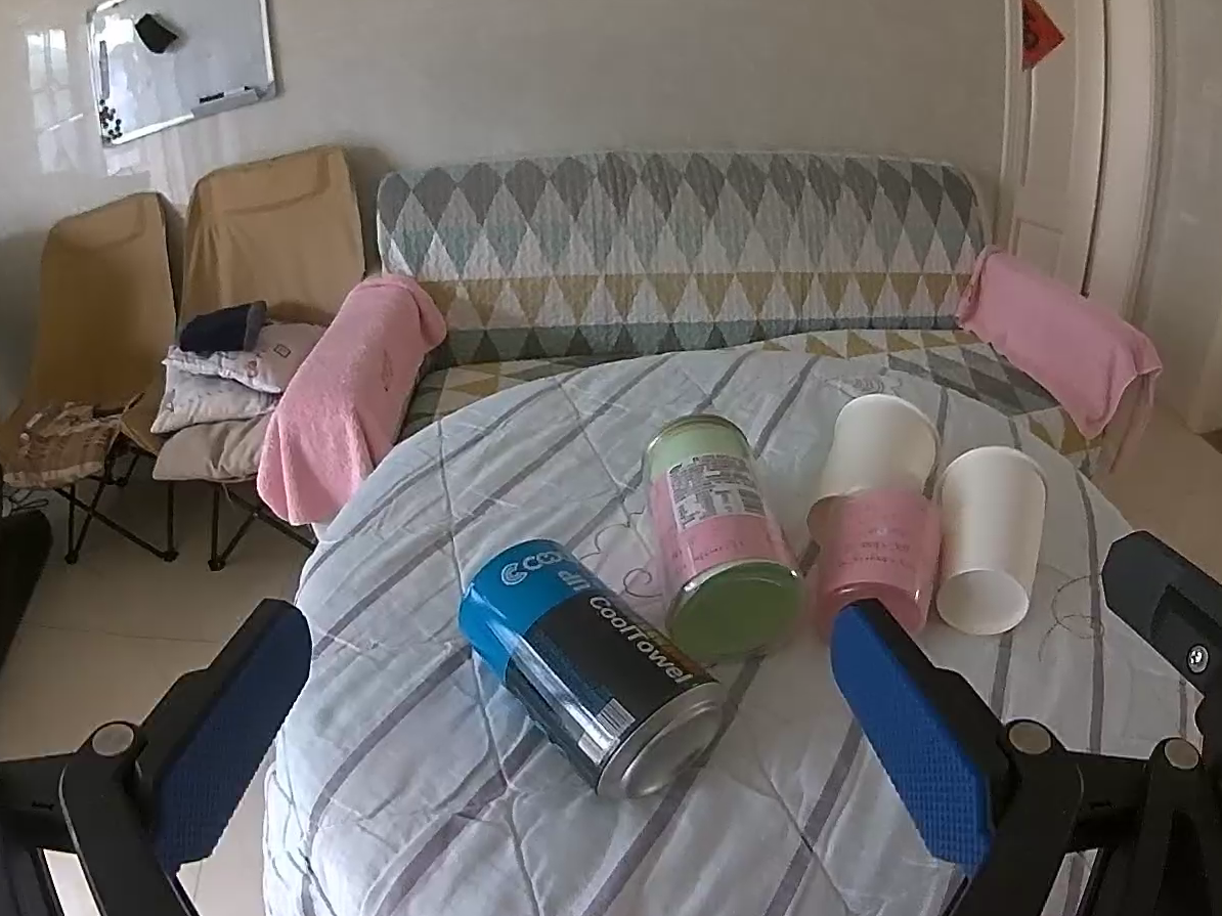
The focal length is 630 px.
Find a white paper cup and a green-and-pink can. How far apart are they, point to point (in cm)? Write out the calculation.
White paper cup: pixel (992, 493), depth: about 27.7 cm
Green-and-pink can: pixel (731, 572), depth: about 25.5 cm
Difference across the image: about 15.8 cm
Depth difference = 27.7 - 25.5 = 2.2 cm
Total distance = sqrt(difference across the image^2 + depth difference^2) = sqrt(15.8^2 + 2.2^2) = 16.0 cm
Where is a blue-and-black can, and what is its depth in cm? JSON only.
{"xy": [628, 706], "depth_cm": 20.4}
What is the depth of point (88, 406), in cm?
136.8
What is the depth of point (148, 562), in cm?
139.3
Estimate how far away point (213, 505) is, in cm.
144.7
